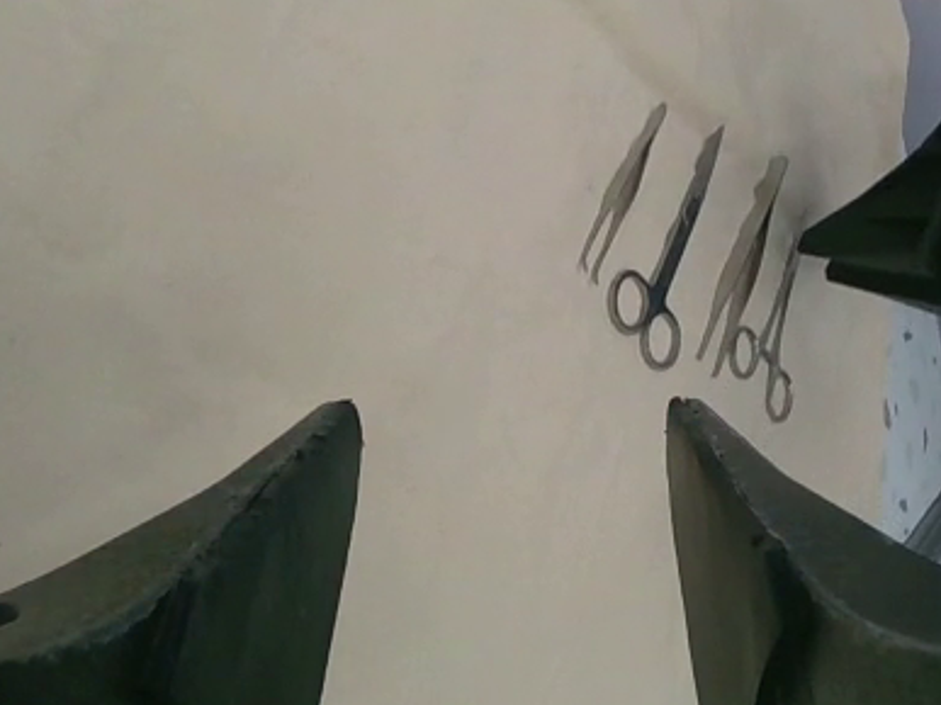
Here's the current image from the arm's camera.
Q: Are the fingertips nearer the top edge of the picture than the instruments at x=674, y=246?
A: No.
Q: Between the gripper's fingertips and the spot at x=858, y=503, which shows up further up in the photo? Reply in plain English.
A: In the photo, the gripper's fingertips appear further up.
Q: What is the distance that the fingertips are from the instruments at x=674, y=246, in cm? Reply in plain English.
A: The instruments at x=674, y=246 is located 30.3 centimeters from the end effector's fingertips.
